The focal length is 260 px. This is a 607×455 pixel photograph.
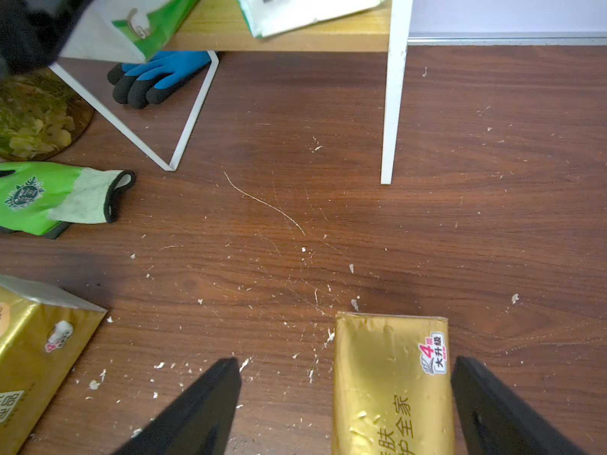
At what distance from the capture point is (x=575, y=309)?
219 mm

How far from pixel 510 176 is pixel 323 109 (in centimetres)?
26.6

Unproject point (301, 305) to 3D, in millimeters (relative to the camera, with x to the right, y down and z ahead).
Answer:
(0, 77, 274)

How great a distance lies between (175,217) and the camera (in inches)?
13.85

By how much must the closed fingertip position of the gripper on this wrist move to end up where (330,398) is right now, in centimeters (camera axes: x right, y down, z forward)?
(1.0, 9.7, 14.1)

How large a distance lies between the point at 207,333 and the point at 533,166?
422mm

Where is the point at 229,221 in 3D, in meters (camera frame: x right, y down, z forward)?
(-0.090, -0.007, 0.334)

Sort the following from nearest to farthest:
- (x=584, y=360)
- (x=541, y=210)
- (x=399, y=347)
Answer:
(x=399, y=347)
(x=584, y=360)
(x=541, y=210)

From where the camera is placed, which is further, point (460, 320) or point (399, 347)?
point (460, 320)

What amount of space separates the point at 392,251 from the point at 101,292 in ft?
1.116

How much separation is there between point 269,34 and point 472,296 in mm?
279

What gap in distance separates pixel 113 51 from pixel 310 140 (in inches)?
9.15

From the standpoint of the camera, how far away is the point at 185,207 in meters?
0.355

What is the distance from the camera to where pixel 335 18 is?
172 mm

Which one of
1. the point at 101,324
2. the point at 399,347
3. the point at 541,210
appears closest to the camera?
the point at 399,347

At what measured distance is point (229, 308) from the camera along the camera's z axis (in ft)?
0.945

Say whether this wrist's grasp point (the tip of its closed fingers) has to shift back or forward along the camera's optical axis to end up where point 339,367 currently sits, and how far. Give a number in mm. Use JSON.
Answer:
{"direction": "forward", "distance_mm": 85}

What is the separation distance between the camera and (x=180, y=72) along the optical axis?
0.442 m

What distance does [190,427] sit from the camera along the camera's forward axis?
70mm

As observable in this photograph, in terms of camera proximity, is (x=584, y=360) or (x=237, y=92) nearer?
(x=584, y=360)

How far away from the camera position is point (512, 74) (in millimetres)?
344

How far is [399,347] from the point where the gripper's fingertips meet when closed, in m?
0.098

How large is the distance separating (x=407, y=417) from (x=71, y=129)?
543mm

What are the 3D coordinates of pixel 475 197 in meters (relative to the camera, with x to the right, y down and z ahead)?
(0.207, -0.034, 0.284)

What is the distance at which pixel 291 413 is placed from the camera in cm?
23.6

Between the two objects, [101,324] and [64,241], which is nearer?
[101,324]

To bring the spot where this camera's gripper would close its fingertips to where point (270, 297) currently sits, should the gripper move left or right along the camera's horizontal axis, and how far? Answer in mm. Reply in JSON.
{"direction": "left", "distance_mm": 50}
